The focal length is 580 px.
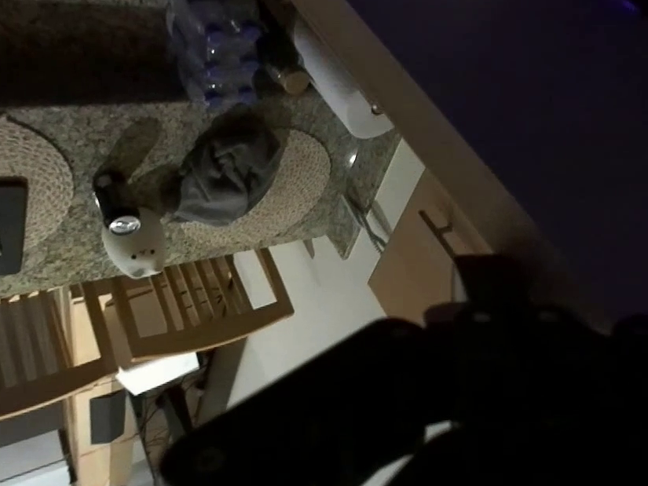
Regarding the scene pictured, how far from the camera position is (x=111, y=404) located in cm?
260.3

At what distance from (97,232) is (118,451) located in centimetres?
204.4

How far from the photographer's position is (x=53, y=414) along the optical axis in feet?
11.350

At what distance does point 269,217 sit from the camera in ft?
4.737

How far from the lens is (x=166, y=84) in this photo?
1.109 metres

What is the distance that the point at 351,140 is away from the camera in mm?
1385

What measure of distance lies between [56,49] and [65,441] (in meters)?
3.051

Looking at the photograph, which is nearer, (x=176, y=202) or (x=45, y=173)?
(x=45, y=173)

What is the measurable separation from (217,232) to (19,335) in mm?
585

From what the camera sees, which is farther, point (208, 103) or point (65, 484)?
point (65, 484)

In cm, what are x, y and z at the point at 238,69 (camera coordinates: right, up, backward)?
(-14.7, 30.3, -102.2)

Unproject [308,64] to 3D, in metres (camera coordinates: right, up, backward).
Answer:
(-0.030, 0.364, -1.181)

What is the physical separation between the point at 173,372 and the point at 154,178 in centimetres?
98.8

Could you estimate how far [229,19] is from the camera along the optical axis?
966mm

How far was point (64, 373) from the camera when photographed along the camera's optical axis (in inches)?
58.80

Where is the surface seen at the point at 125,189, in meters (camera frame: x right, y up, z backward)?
(-0.379, 0.103, -1.152)

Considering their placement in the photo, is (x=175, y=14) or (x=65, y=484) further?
(x=65, y=484)

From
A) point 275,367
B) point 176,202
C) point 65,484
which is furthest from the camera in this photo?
point 65,484

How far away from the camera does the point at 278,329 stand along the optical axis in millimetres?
2192

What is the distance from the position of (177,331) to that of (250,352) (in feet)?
3.088

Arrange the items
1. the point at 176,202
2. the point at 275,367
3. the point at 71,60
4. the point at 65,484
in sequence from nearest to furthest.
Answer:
the point at 71,60 → the point at 176,202 → the point at 275,367 → the point at 65,484

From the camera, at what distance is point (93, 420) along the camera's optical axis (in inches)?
104.82

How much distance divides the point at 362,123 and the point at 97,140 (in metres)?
0.486
